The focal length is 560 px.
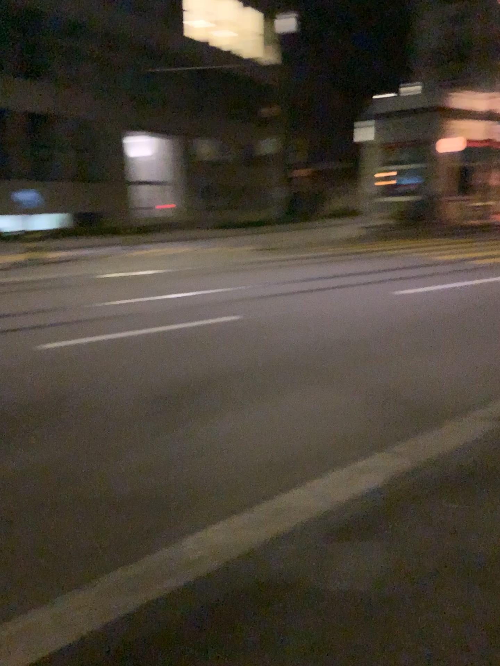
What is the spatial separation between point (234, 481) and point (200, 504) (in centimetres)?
33

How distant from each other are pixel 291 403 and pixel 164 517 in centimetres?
185

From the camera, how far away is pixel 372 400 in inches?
182

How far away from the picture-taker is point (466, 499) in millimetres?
2922

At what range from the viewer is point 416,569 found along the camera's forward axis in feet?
7.87

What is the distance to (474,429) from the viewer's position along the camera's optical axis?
12.3ft

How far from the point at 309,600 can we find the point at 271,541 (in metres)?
0.46

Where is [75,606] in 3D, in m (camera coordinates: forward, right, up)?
(2.30, -0.71, -1.16)

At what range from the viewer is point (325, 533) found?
8.90ft

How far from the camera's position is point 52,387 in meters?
4.94

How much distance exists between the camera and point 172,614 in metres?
2.21

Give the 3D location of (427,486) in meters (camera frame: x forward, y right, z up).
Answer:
(3.09, 0.98, -0.89)

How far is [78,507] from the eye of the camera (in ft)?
10.4

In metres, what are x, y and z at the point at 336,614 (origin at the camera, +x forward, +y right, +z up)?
(2.18, 0.34, -1.12)

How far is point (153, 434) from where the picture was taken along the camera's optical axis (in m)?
4.16

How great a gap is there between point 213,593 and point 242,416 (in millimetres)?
2198

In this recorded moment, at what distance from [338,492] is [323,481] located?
172mm
